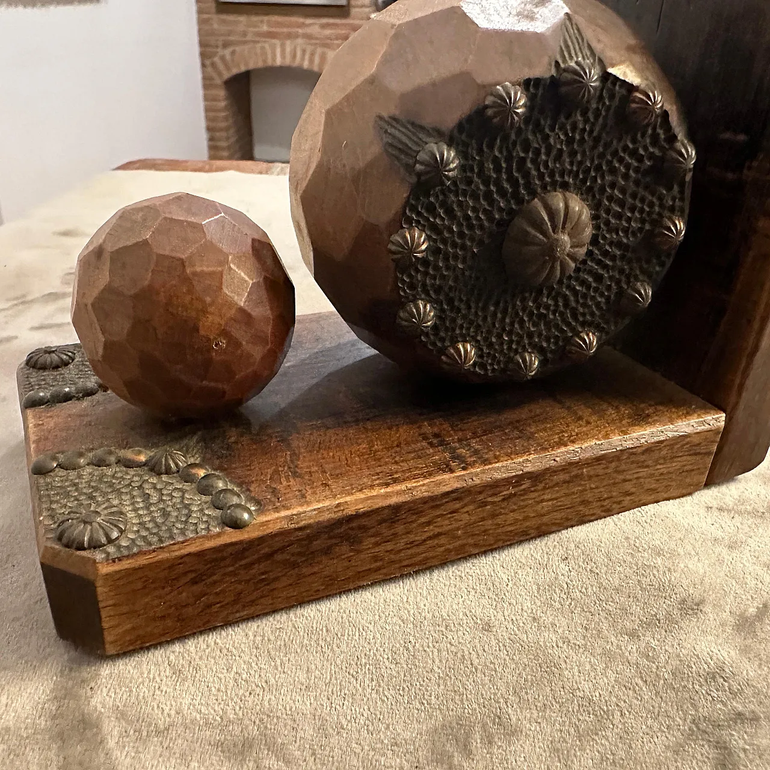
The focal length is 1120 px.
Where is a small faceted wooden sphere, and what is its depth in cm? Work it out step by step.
Position in the image: (183, 307)
Edges: (104, 223), (261, 388)
Span in the image = √((261 - 104)² + (388 - 223)²) = 228 px
True span ≈ 5.3 cm
Distance = focal length · true span / span in the image = 1120 · 5.3 / 228 = 26.0 cm
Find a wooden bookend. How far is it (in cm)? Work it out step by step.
Position in the image: (331, 480)
Edges: (40, 529), (719, 421)
Span in the image = √((719 - 40)² + (529 - 421)²) = 688 px
True span ≈ 16.6 cm
Distance = focal length · true span / span in the image = 1120 · 16.6 / 688 = 27.0 cm
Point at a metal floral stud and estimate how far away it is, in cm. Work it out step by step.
Position in the image: (547, 239)
Edges: (514, 280), (580, 200)
Span in the image = √((580 - 514)² + (280 - 200)²) = 104 px
True span ≈ 2.5 cm
Distance = focal length · true span / span in the image = 1120 · 2.5 / 104 = 26.9 cm
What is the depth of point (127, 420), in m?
0.28
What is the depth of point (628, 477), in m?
0.29
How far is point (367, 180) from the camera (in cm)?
25.8
